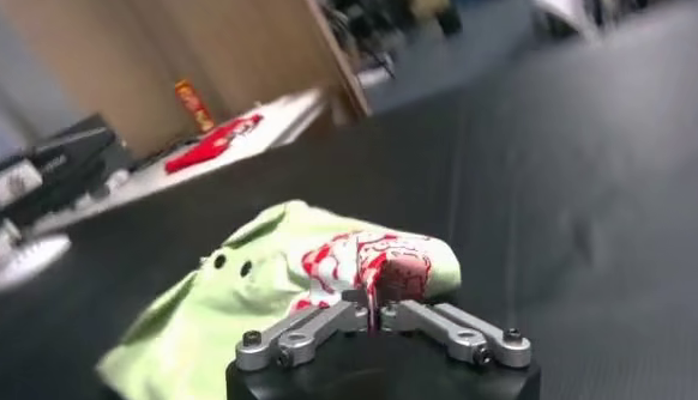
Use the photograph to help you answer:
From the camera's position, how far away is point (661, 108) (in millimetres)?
279

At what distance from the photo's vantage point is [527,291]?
22.7 cm

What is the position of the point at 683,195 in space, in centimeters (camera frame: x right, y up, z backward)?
(18.6, 0.2, -21.8)

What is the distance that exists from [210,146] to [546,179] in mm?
1000

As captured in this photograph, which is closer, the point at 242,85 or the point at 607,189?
the point at 607,189

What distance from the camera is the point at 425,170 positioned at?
0.398 metres

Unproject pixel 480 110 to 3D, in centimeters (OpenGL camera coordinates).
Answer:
(14.3, 9.7, -42.9)

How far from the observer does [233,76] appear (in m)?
1.605

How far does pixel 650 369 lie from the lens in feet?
0.538

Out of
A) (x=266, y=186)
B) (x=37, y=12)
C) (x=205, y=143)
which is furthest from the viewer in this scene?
(x=37, y=12)

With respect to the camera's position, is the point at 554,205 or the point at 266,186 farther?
the point at 266,186

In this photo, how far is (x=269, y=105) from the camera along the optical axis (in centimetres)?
126.1

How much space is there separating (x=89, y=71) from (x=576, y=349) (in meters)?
2.054

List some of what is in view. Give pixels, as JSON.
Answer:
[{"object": "fabric", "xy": [265, 297]}]

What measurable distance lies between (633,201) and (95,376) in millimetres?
525

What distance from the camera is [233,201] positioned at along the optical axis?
0.657 m

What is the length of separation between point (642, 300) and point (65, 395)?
0.537 metres

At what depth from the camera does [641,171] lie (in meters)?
0.246
